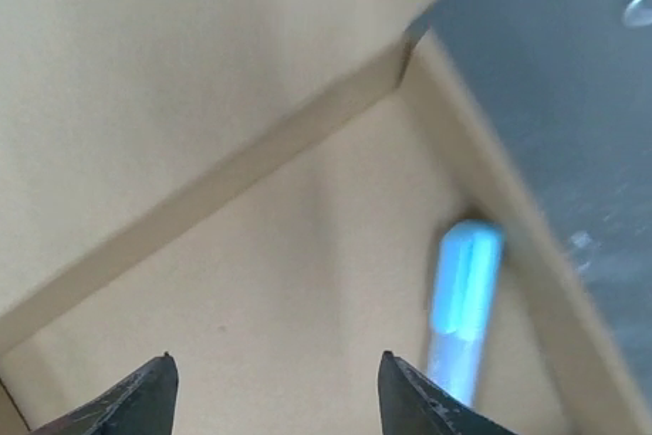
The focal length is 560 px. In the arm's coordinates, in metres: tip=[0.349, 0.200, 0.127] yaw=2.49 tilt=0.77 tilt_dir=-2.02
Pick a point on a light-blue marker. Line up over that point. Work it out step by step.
Light-blue marker: at (469, 258)
Where the gripper would land: (324, 310)
Error right in the image ≈ 0.059 m
Error up in the image ≈ 0.026 m
Image right, in the arm's axes = (cos(yaw), sin(yaw)) = (cos(2.49), sin(2.49)) = (-0.795, 0.606)
Image up, in the arm's axes = (-sin(yaw), cos(yaw)) = (-0.606, -0.795)
Move = error right × image right + error up × image up = 0.059 × (-0.795, 0.606) + 0.026 × (-0.606, -0.795) = (-0.063, 0.015) m
Goal = tip + move = (0.349, 0.200) + (-0.063, 0.015) = (0.286, 0.215) m
Distance to move = √((-0.063)² + 0.015²) = 0.065 m
Lined up before the move (within 0.02 m)? 0.065 ≥ 0.02, so no
